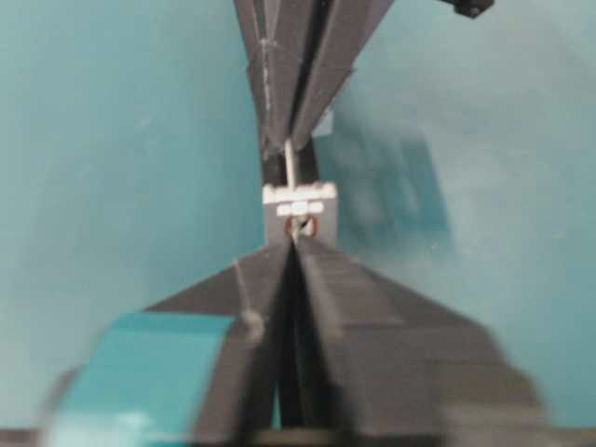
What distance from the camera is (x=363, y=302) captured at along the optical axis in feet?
0.313

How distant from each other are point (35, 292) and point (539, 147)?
0.212m

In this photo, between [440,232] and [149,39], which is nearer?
[440,232]

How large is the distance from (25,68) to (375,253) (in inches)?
7.57

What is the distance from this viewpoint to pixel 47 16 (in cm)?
31.8

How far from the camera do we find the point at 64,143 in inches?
10.14

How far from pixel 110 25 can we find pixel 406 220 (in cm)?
19.0

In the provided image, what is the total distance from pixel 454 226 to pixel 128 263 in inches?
4.88

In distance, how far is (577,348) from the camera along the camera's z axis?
0.201m

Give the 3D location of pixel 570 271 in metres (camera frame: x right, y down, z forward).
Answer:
(0.101, 0.014, 0.221)

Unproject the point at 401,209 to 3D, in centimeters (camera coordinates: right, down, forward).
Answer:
(4.3, -0.9, 23.9)

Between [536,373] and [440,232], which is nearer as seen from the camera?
[536,373]

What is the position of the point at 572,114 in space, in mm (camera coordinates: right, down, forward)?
(128, -55, 279)

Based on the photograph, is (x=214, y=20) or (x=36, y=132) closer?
(x=36, y=132)

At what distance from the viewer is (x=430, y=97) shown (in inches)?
11.18

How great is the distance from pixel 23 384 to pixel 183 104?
0.141 m

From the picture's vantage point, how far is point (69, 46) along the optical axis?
0.991 ft

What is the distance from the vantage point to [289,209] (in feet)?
0.562

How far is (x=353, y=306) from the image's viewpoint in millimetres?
93

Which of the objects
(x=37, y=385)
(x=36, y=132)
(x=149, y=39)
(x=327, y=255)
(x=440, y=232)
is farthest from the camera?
(x=149, y=39)

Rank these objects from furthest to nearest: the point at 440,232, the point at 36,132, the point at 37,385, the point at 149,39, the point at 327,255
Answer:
1. the point at 149,39
2. the point at 36,132
3. the point at 440,232
4. the point at 37,385
5. the point at 327,255

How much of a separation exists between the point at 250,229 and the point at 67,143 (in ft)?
0.302

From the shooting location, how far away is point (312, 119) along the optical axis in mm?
160
